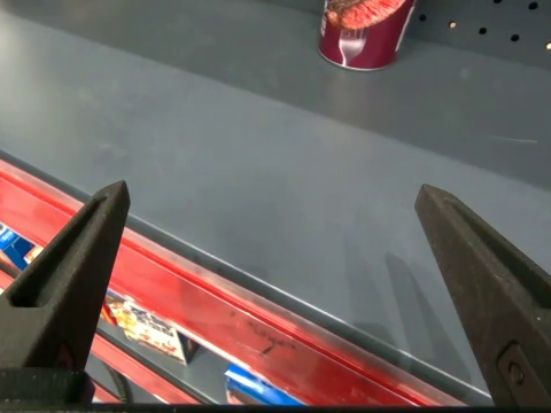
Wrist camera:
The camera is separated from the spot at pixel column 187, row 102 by 29.4 cm.
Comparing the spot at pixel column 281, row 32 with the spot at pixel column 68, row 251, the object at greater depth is the spot at pixel column 281, row 32.
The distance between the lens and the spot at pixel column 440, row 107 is 29.9 cm.
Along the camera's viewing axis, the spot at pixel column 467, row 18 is 36.8 cm out.
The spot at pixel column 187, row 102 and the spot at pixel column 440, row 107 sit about 19.8 cm from each other.
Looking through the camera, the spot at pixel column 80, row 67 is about 32.3 cm away.
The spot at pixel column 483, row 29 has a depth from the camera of 37.4 cm.
